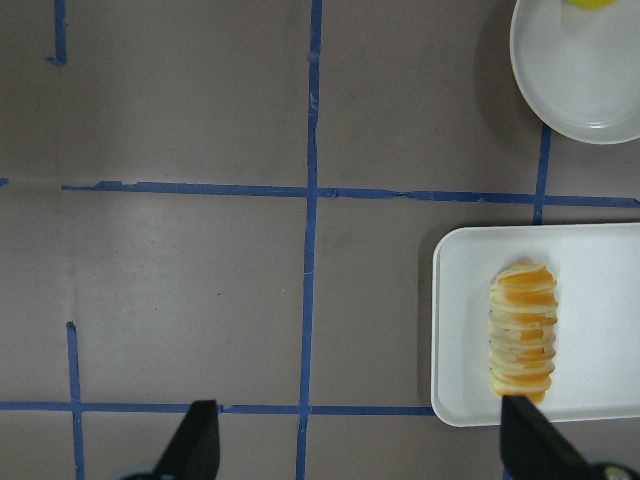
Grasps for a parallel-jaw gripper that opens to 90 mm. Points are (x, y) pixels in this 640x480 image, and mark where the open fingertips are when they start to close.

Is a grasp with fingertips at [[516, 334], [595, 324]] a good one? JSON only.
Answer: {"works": false, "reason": "finger_hits_object"}

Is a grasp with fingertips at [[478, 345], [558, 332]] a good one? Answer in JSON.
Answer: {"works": true}

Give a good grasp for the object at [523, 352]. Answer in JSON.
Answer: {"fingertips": [[479, 332], [556, 328]]}

